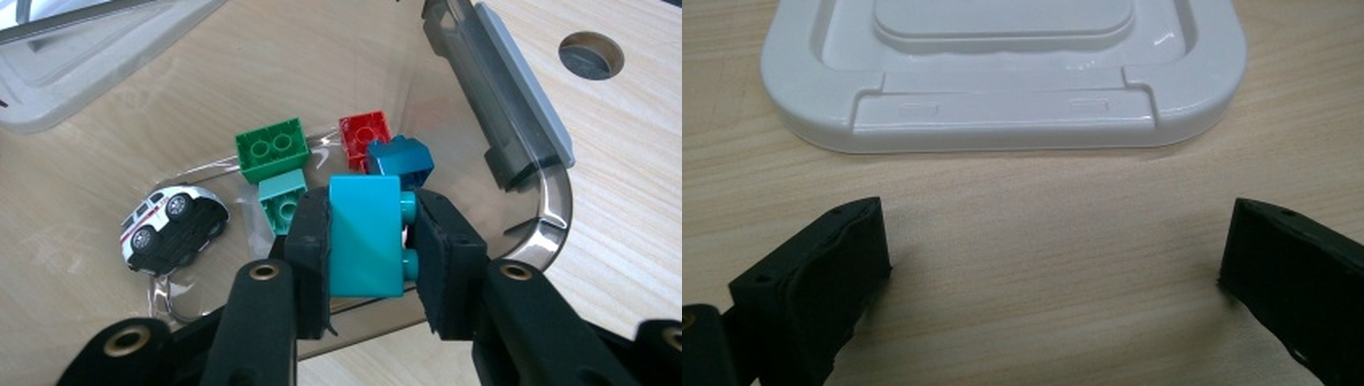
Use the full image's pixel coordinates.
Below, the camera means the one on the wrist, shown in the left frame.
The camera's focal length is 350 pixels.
Prompt: How wide is the white toy car at pixel 168,222 from the gripper's point of view? Roughly is fine. Answer in a sentence.
Response: From the image, the width of the white toy car at pixel 168,222 is estimated at 0.06 m.

